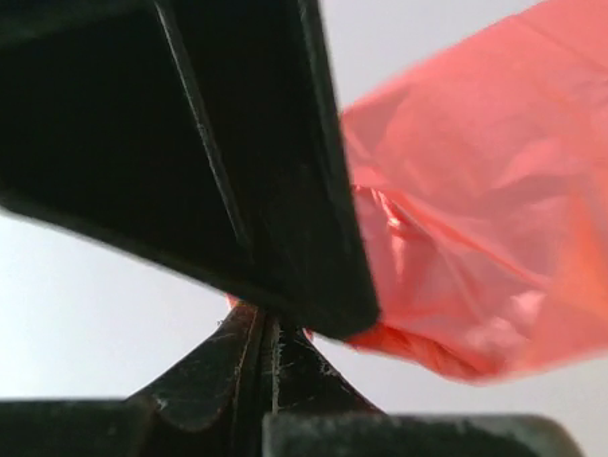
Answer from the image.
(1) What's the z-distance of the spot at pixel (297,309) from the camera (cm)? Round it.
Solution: approx. 11 cm
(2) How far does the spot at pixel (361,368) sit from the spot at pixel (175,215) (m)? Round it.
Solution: approx. 0.51 m
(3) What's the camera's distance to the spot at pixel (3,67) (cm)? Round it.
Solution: approx. 8 cm
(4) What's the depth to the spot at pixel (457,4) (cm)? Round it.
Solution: approx. 54 cm
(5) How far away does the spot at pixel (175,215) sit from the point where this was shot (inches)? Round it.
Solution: approx. 4 in
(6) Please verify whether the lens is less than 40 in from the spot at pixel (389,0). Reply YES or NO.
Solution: YES
